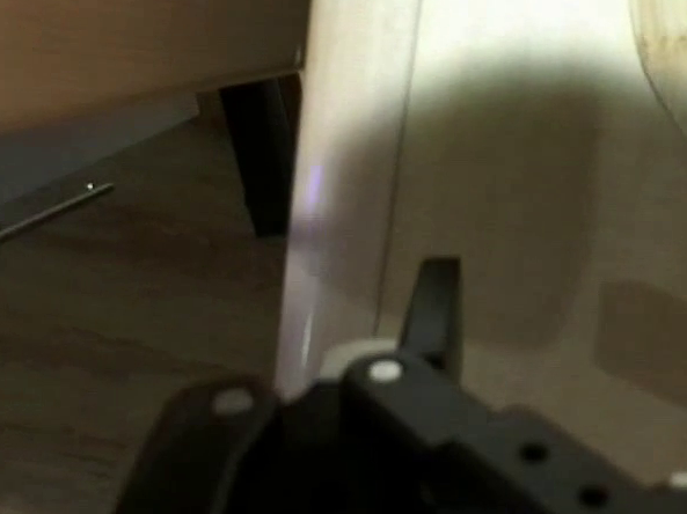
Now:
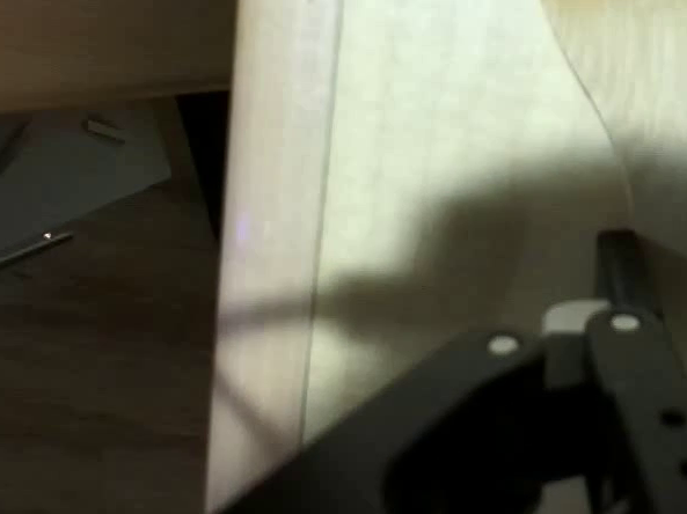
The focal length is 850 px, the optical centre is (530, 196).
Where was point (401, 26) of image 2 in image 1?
[475, 56]
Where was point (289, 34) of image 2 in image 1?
[363, 59]
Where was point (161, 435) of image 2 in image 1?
[186, 362]
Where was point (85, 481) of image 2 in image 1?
[112, 401]
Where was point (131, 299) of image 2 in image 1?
[157, 230]
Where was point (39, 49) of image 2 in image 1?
[114, 58]
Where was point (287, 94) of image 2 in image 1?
[359, 117]
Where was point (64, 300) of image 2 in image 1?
[92, 228]
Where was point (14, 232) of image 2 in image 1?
[49, 170]
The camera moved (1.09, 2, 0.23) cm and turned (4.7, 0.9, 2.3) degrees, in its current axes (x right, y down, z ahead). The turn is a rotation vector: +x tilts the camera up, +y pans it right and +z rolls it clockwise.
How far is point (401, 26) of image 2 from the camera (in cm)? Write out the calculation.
In image 1: (475, 56)
Lens distortion: small
With the camera's turn undone = (475, 56) rotated by (-4.7, -0.9, -2.3) degrees = (458, 129)
Shift in y = 129 - 26 = 103 px
Pixels from centre = 129 - 196 = -67 px
Depth = (focal length * move down - pixels from centre * move ahead) / shift = (850 * 2 - (-67) * 0.23) / 103 = (1700 - (-15.41)) / 103 = 1715.41 / 103 = 16.7 cm
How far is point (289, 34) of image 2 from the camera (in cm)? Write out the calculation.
In image 1: (363, 59)
Lens distortion: small
With the camera's turn undone = (363, 59) rotated by (-4.7, -0.9, -2.3) degrees = (347, 136)
Shift in y = 136 - 34 = 102 px
Pixels from centre = 136 - 196 = -60 px
Depth = (focal length * move down - pixels from centre * move ahead) / shift = (850 * 2 - (-60) * 0.23) / 102 = (1700 - (-13.8)) / 102 = 1713.8 / 102 = 16.8 cm
